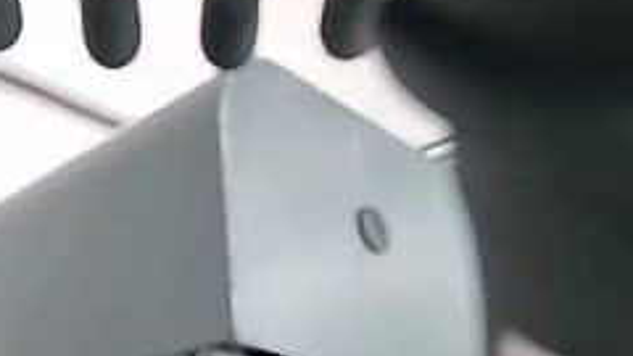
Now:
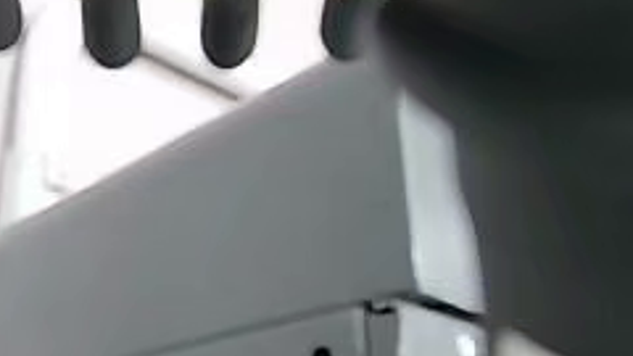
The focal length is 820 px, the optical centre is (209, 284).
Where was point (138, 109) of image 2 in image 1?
[19, 141]
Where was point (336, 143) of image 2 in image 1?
[168, 191]
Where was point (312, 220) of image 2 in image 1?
[145, 269]
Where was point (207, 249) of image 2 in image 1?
[49, 298]
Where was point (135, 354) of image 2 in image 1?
out of view
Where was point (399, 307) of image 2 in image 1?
out of view
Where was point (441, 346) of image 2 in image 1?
out of view
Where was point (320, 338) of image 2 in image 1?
out of view
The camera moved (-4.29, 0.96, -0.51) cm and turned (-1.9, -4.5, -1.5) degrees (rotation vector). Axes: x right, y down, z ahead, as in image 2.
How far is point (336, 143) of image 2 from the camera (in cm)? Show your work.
Same point in image 1: (168, 191)
Lens distortion: small
Corrected for the turn = (168, 191) rotated by (1.9, 4.5, 1.5) degrees = (235, 163)
Disparity in x = 235 - 336 = -101 px
Pixels from centre = 235 - 209 = 26 px
Depth = (focal length * move right - pixels from centre * move ahead) / disparity = (820 * (-4.29) - 26 * (-0.51)) / (-101) = (-3517.8 - (-13.26)) / (-101) = -3504.54 / (-101) = 34.7 cm
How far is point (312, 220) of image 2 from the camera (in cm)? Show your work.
Same point in image 1: (145, 269)
Lens distortion: small
Corrected for the turn = (145, 269) rotated by (1.9, 4.5, 1.5) degrees = (210, 241)
Disparity in x = 210 - 312 = -102 px
Pixels from centre = 210 - 209 = 1 px
Depth = (focal length * move right - pixels from centre * move ahead) / disparity = (820 * (-4.29) - 1 * (-0.51)) / (-102) = (-3517.8 - (-0.51)) / (-102) = -3517.29 / (-102) = 34.5 cm
